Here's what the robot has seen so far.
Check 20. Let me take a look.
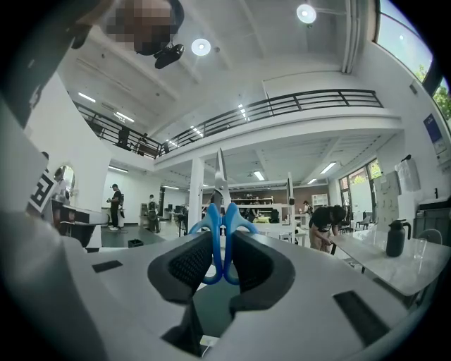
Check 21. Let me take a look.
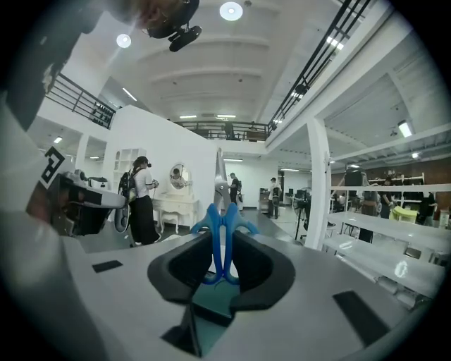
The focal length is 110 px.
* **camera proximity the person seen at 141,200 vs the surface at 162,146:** the person seen at 141,200
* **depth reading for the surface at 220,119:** 723 centimetres
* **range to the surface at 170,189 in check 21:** 235 centimetres
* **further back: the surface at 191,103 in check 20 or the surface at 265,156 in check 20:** the surface at 191,103 in check 20
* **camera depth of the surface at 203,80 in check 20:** 379 centimetres
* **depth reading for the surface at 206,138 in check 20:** 262 centimetres
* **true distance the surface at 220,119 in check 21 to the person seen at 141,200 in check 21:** 748 centimetres
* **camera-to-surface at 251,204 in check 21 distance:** 516 centimetres
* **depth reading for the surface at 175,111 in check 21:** 657 centimetres
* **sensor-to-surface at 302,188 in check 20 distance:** 570 centimetres
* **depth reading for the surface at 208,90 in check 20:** 365 centimetres
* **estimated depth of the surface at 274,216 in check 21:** 447 centimetres
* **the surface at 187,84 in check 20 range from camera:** 394 centimetres
